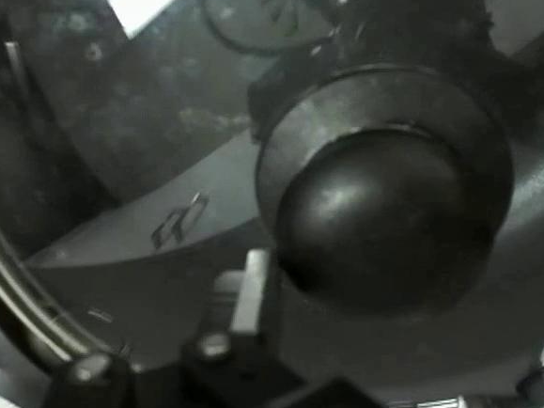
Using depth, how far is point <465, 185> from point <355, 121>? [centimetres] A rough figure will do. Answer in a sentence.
Taking depth into account, point <465, 185> and point <355, 121> are 3 cm apart.
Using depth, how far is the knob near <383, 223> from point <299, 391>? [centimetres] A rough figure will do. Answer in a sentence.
Taking depth into account, the knob near <383, 223> and point <299, 391> are 6 cm apart.
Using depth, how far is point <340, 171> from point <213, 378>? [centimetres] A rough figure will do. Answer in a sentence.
Taking depth into account, point <340, 171> and point <213, 378> are 6 cm apart.
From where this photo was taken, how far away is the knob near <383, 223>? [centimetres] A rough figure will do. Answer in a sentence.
The z-distance from the camera to the knob near <383, 223> is 15 cm.
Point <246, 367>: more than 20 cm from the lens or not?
No
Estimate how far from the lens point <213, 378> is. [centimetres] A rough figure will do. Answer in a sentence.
Point <213, 378> lies at roughly 11 cm from the camera.
